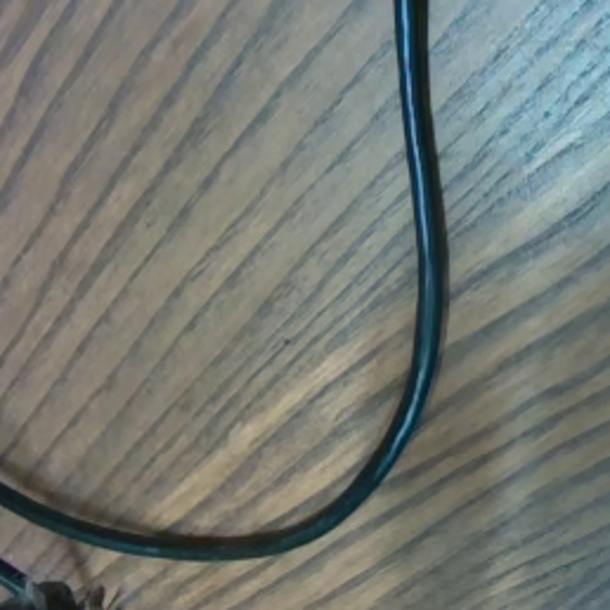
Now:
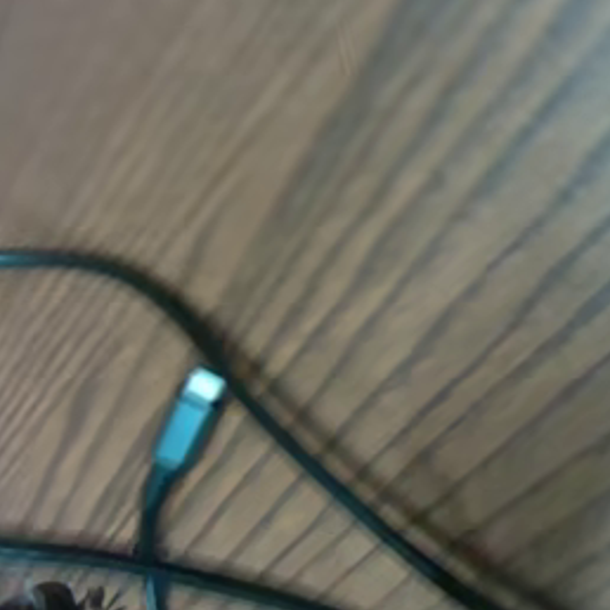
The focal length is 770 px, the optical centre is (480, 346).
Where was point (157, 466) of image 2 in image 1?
out of view
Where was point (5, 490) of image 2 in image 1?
out of view
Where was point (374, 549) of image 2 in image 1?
out of view
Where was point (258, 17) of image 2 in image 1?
out of view
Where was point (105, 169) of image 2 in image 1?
out of view
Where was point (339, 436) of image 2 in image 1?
out of view
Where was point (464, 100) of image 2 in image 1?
out of view
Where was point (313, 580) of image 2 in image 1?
out of view
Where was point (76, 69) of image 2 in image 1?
out of view
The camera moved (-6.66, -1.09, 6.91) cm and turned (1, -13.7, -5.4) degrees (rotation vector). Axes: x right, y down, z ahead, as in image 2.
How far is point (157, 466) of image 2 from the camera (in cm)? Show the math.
In image 1: out of view, so can't triangulate
Depth ≈ 19.4 cm
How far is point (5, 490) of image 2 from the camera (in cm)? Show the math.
In image 1: out of view, so can't triangulate
Depth ≈ 24.9 cm
